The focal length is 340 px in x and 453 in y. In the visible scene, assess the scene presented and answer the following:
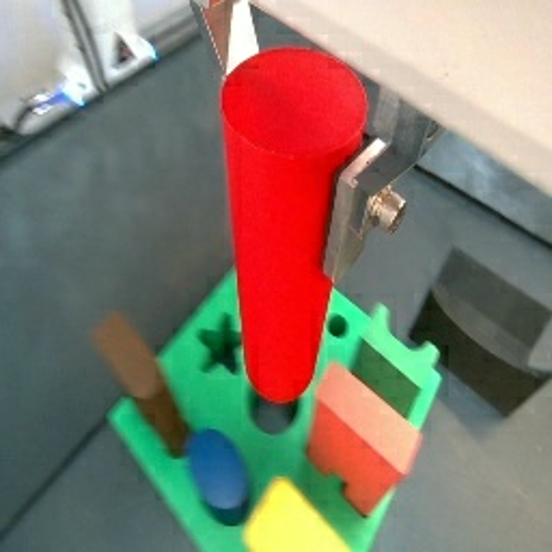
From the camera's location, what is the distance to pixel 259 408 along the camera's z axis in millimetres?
364

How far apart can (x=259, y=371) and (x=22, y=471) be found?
28.0 cm

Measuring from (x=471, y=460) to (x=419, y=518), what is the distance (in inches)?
2.95

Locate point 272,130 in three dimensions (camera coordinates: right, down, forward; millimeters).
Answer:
(1, -35, 106)

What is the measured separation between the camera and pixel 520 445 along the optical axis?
0.348 metres

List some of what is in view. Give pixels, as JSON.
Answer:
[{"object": "bright-green board", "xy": [160, 443]}]

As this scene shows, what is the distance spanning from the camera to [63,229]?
0.338 meters

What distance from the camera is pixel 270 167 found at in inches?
4.15

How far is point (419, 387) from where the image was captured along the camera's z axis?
0.274 metres

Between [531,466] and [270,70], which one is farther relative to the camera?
[531,466]

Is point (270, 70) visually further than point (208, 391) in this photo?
No

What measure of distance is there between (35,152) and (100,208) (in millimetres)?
68

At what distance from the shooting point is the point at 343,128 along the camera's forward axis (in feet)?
0.355

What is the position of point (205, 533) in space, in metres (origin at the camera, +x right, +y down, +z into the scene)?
(-0.051, 0.155, 0.271)

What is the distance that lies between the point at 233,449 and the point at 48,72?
2.707ft

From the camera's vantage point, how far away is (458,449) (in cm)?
34.7

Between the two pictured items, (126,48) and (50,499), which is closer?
(50,499)

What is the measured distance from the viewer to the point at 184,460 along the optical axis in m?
0.297
